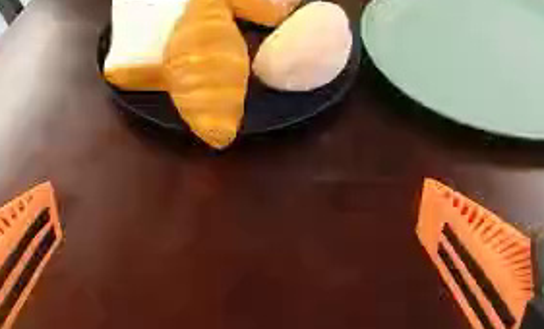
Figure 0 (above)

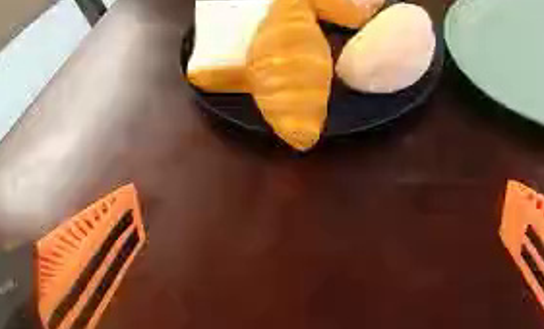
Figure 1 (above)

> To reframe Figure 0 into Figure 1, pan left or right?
left
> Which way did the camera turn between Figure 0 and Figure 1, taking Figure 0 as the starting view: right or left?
left
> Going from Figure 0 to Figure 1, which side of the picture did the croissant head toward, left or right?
right
